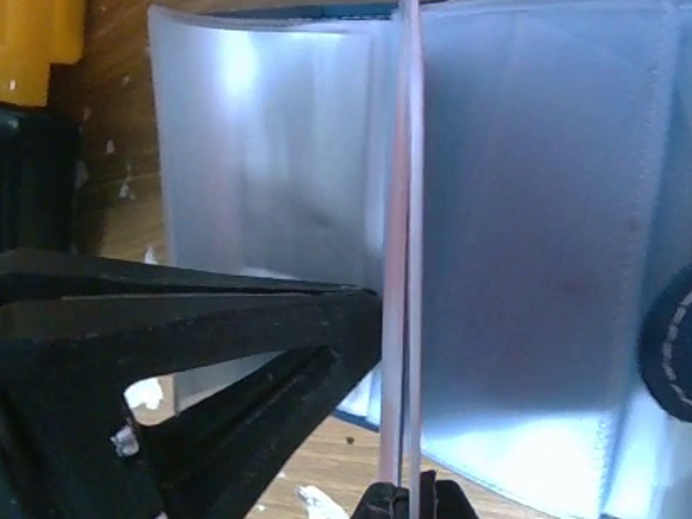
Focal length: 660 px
[request] Pixel <630, 27> — depth? Use mm. Format: JSON
[reply] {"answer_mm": 111}
[request] quick q: pixel <650, 223> farther from cam than pixel <197, 163>? Format: JSON
[reply] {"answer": false}
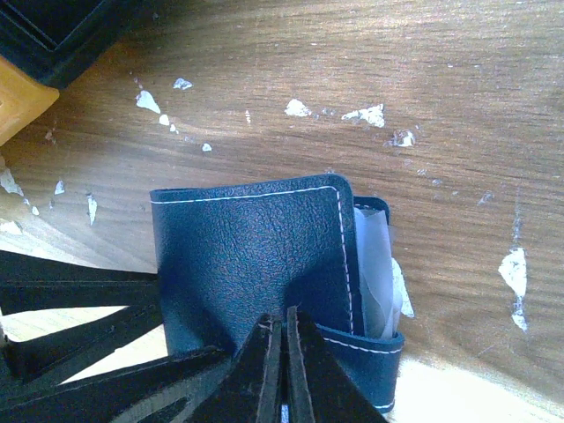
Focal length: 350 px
[request] The navy card holder near <248, 256> — depth? Use mm. Format: JSON
[reply] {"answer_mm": 104}
[request] quick q: pixel <437, 403> farther from cam than pixel <312, 359>? Format: JSON
[reply] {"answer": true}
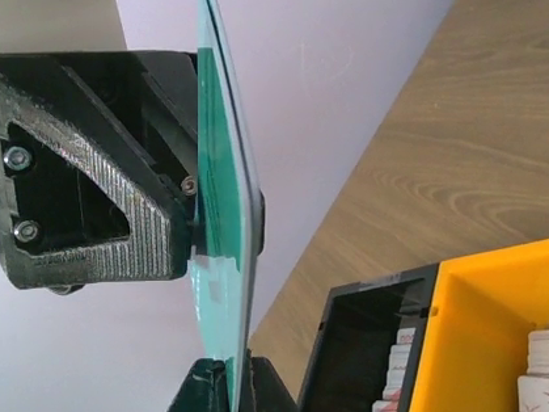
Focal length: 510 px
[request] Pixel <519, 123> — depth? Use mm. Format: JSON
[reply] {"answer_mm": 461}
[request] quick q: pixel <317, 158> farther from cam than pixel <294, 357>? Format: JSON
[reply] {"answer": true}
